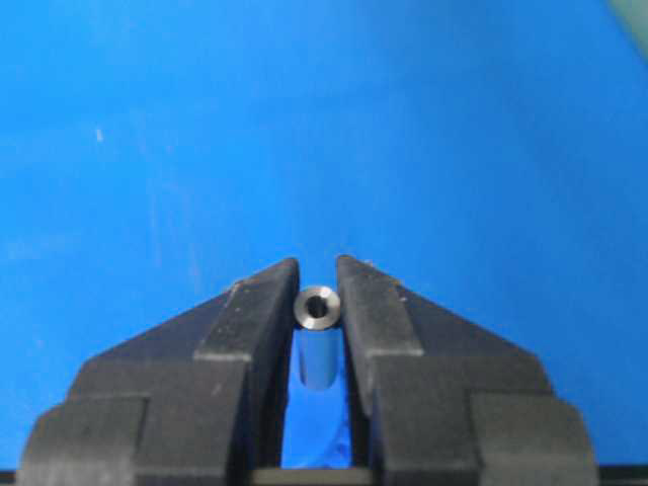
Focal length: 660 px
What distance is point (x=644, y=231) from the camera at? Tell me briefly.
Point (x=644, y=231) sits about 300 mm away.

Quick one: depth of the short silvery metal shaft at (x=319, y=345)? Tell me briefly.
156 mm or so.

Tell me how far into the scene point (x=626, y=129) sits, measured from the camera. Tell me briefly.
330 mm.

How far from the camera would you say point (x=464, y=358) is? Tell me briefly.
86 mm, roughly.

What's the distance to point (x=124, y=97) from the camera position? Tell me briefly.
325 mm, roughly.

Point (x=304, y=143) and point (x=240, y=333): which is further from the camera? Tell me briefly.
Point (x=304, y=143), by depth.

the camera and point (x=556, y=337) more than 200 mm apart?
Yep

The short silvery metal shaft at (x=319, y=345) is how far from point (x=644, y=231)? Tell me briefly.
They're about 209 mm apart.

